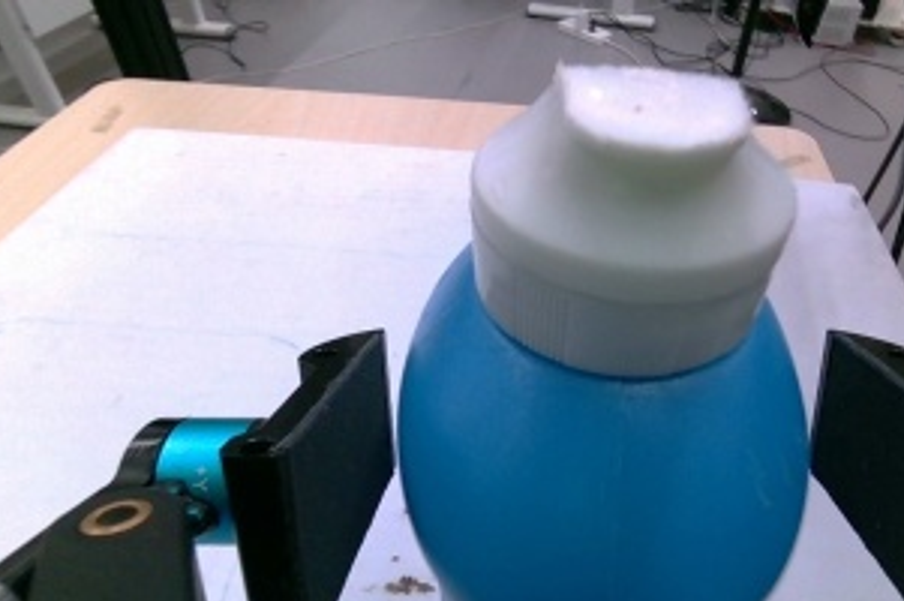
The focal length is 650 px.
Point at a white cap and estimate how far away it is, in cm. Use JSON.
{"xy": [632, 193], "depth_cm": 5.3}
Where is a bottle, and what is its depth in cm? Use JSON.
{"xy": [605, 428], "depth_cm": 6.6}
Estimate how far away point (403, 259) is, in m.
0.359
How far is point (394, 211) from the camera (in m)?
0.391
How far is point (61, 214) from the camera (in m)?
0.377
